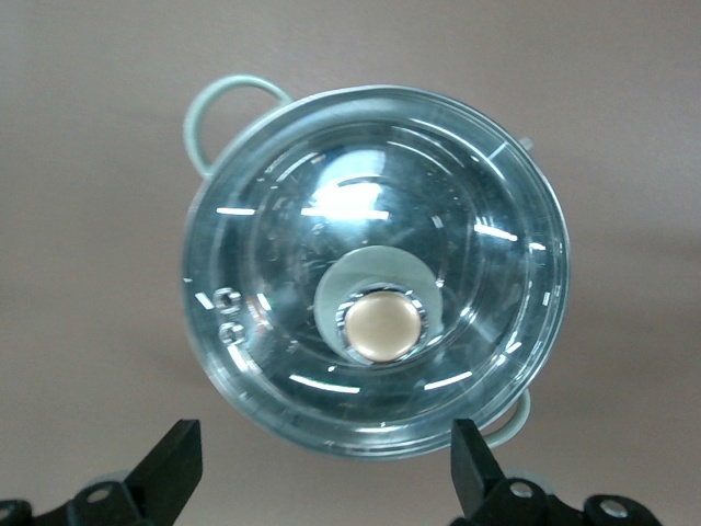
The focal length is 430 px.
Quick one: depth of the spot at pixel <246, 136>?

0.247 m

What distance separates the spot at pixel <54, 95> from the spot at pixel <495, 190>?

0.367 m

Tell me the distance between the camera and the spot at pixel <495, 190>.

0.281 m

Need depth of the spot at pixel <153, 114> from the camera.

0.362 m

How far does the spot at pixel <54, 95> lie from the point of view of this shot?

0.355 m

Let me know the depth of the spot at pixel <579, 253>.

0.405 m

What's the z-distance of the spot at pixel <136, 288> from the camera?

0.395 m

What's the depth of the spot at pixel <141, 145> in this frame?

0.367 m

